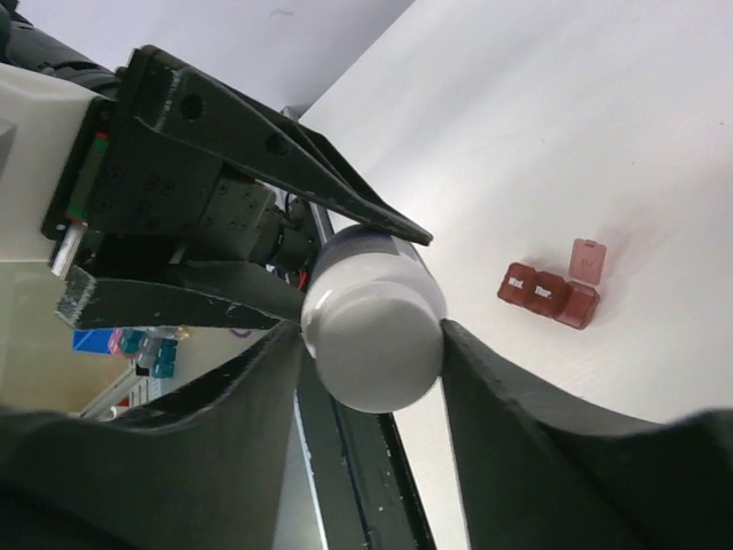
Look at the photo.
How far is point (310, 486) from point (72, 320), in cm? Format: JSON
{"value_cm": 47.9}
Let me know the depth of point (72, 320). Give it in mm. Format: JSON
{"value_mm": 143}
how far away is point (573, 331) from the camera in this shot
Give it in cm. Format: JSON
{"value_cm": 41.0}
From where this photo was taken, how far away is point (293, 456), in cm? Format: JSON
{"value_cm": 58.5}
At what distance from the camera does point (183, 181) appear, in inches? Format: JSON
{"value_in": 6.5}
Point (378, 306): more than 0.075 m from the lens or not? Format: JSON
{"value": true}
